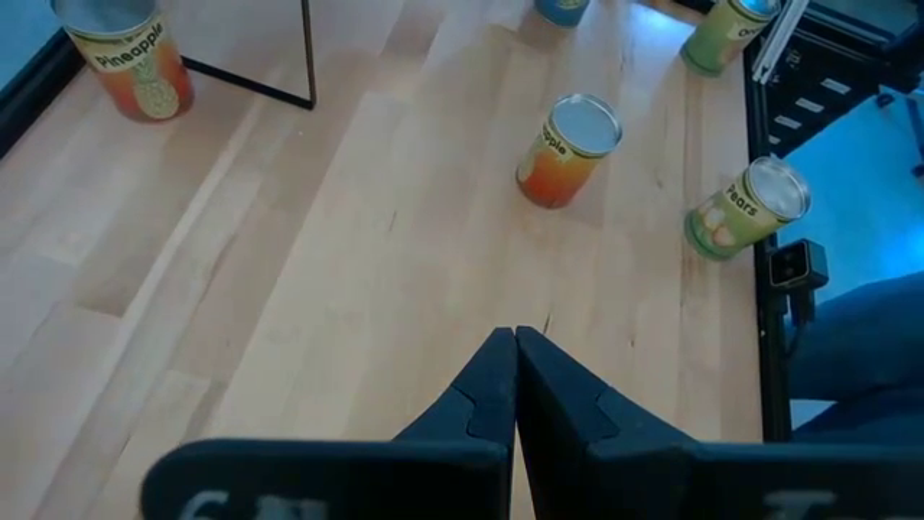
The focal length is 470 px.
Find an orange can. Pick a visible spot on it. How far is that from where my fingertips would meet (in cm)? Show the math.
Where the fingertips would meet: pixel (509, 346), depth ≈ 11.0 cm
Orange can: pixel (579, 137), depth ≈ 40.6 cm
Ahead = object depth - fingertip depth = 40.6 - 11.0 = 29.6 cm
Right of the fingertips ≈ 8.9 cm
Down from the fingertips ≈ -12.9 cm
Straight-line distance = √(ahead² + right² + down²) = √(29.6² + 8.9² + (-12.9)²) = 33.5 cm
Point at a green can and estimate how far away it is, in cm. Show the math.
Location: (765, 201)
Edges: (728, 187), (765, 236)
Span in pixels = √((765 - 728)² + (236 - 187)²) = 61 px
Real span ≈ 6.0 cm
Depth = focal length · real span / span in pixels = 470 · 6.0 / 61 = 46.2 cm
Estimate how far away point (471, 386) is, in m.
0.074
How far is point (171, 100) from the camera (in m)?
0.413
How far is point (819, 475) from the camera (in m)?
0.035
